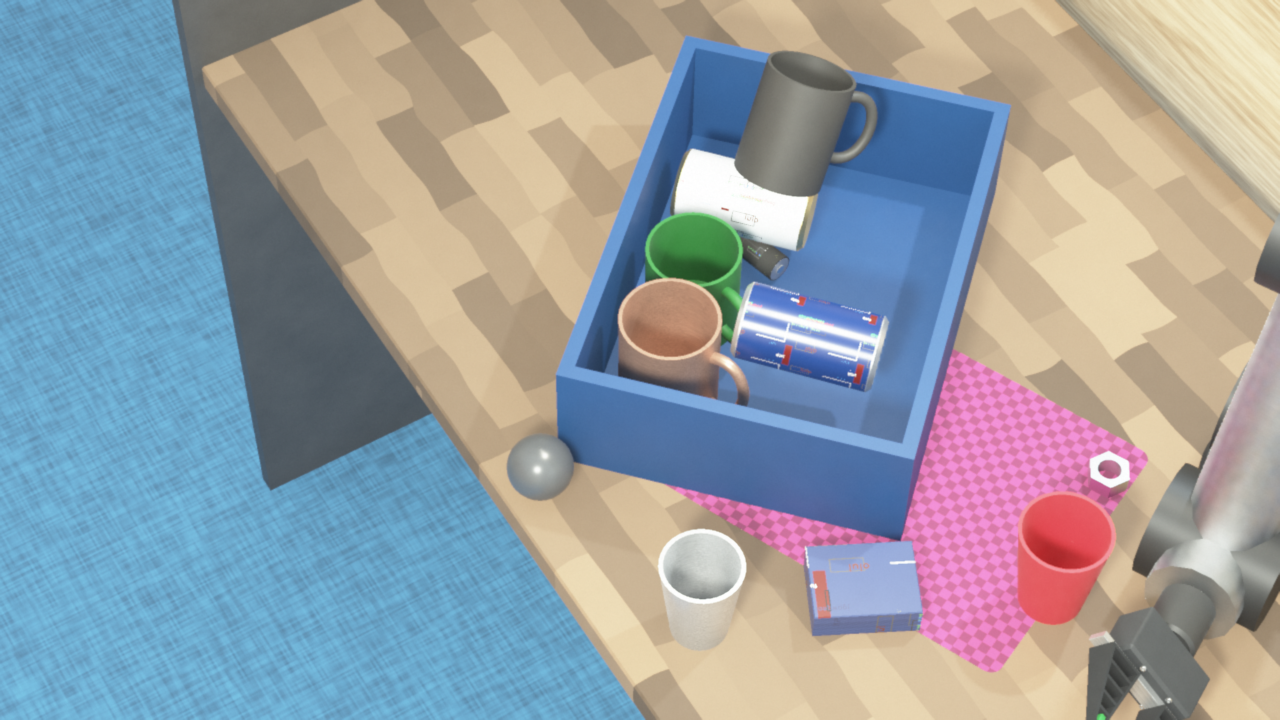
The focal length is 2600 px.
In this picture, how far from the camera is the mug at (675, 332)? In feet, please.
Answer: Around 7.4 feet.
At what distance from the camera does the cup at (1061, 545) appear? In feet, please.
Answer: Close to 7.0 feet.
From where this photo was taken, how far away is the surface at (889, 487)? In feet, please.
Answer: Roughly 6.9 feet from the viewpoint.
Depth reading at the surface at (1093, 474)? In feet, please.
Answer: Approximately 7.2 feet.
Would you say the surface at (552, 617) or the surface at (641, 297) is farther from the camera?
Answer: the surface at (552, 617)
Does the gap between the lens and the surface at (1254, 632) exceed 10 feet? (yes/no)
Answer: no
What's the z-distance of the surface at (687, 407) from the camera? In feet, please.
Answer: The camera is 6.9 feet from the surface at (687, 407).
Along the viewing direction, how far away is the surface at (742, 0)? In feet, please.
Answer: It's roughly 8.4 feet from the lens.
